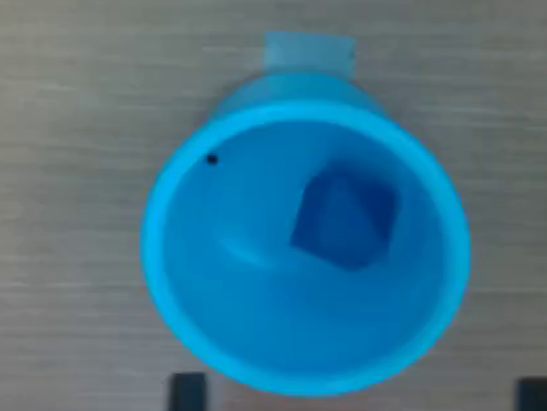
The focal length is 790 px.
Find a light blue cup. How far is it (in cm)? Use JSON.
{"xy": [307, 241], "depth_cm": 30.2}
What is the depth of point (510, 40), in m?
0.289
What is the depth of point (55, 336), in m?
0.348
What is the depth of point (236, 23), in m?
0.296
